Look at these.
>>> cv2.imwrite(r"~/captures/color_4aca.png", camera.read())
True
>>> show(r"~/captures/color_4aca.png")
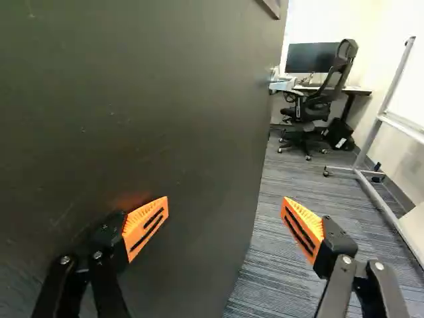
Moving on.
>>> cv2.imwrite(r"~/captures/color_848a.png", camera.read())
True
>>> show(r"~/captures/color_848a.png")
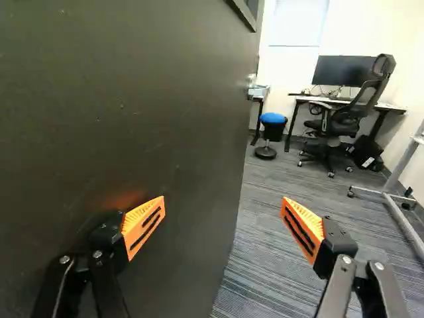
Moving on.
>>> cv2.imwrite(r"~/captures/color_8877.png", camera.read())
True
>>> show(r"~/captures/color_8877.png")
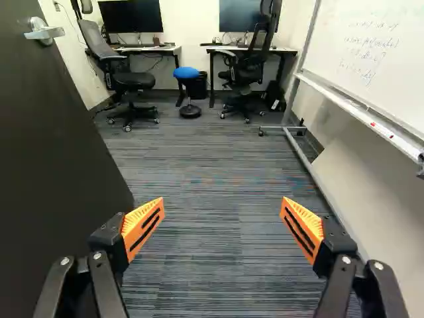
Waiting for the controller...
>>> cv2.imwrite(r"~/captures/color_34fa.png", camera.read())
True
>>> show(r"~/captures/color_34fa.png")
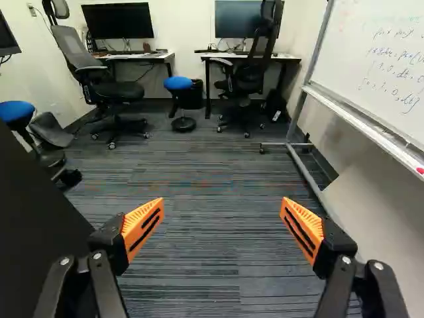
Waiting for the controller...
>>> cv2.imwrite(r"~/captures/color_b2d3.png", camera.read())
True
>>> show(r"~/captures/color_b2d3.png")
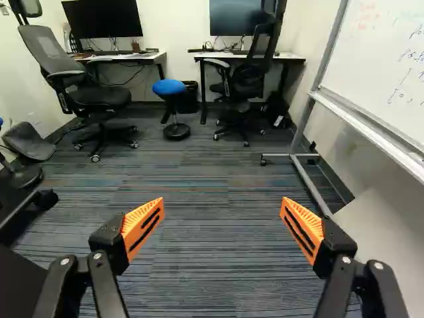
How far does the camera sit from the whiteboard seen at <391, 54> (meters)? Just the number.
0.61
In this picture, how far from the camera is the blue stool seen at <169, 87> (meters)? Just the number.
1.51
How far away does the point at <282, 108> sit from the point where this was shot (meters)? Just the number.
2.02
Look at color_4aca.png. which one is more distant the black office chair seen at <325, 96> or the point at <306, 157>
point at <306, 157>
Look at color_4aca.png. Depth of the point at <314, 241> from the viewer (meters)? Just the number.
0.12
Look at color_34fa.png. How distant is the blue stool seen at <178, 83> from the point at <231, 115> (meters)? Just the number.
0.91
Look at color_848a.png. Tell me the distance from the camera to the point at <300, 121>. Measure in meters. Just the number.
2.73
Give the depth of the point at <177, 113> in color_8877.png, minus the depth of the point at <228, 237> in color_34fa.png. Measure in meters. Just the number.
1.37
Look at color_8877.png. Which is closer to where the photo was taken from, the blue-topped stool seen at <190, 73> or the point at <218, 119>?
blue-topped stool seen at <190, 73>
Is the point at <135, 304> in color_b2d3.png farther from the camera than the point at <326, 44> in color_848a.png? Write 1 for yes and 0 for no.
0
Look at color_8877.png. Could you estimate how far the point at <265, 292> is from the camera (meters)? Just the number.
0.81
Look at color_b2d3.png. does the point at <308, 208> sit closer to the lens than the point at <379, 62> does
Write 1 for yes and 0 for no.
0
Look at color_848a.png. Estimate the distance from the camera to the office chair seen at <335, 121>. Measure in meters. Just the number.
1.75
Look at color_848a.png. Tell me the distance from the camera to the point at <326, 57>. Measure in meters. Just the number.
2.05
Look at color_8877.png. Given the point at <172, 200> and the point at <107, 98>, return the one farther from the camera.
point at <107, 98>
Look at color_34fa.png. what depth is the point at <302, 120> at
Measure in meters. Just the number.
1.90
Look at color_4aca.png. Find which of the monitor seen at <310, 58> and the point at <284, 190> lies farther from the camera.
monitor seen at <310, 58>
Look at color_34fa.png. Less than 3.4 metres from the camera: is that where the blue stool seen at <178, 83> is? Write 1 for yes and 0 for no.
1
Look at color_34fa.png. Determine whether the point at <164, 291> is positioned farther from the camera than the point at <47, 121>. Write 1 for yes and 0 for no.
0
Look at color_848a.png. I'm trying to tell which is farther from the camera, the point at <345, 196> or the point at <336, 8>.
point at <336, 8>
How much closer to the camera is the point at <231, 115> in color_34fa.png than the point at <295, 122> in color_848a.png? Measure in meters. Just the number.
0.44
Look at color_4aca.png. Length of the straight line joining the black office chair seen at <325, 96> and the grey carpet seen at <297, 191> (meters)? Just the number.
1.09
